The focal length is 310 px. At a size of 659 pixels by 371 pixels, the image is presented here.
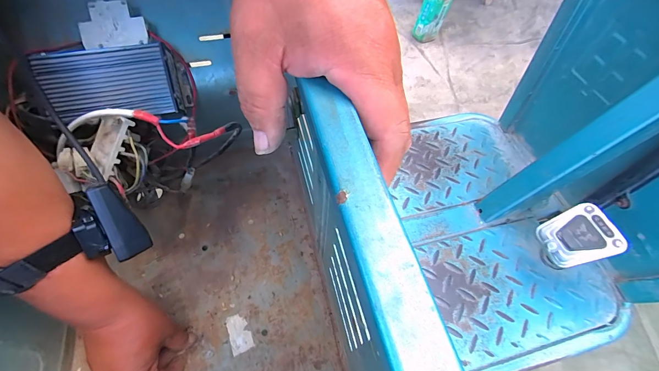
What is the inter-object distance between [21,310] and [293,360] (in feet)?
0.985

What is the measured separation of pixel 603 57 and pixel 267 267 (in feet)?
1.832

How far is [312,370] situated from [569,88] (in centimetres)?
56.1

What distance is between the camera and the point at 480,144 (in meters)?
0.592

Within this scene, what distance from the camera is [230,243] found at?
0.470 meters

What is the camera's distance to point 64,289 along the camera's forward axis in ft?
0.821

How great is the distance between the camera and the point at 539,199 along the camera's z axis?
47.9 cm

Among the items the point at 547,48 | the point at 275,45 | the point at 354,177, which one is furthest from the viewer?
the point at 547,48

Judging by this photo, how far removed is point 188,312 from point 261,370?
0.125 metres

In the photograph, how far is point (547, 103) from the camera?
52.6 centimetres

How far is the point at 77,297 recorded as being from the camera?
26.0cm

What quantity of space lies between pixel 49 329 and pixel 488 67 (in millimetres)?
1295

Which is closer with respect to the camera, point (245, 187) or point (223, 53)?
point (223, 53)

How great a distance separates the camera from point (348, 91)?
0.139 m

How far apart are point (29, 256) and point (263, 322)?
263 millimetres

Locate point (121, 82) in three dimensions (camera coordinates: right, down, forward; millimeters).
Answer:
(-259, -129, 384)

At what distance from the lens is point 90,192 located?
0.253 metres

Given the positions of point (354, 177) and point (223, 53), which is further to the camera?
point (223, 53)

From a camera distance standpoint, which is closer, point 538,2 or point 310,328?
point 310,328

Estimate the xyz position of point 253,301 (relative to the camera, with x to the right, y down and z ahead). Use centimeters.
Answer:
(-10.6, 16.0, 42.5)

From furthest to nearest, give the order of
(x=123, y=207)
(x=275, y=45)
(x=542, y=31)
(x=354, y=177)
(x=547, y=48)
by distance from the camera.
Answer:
(x=542, y=31) → (x=547, y=48) → (x=123, y=207) → (x=275, y=45) → (x=354, y=177)

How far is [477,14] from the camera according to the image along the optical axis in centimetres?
130.2

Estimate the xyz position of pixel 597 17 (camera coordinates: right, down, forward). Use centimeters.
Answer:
(38.0, -23.8, 43.6)
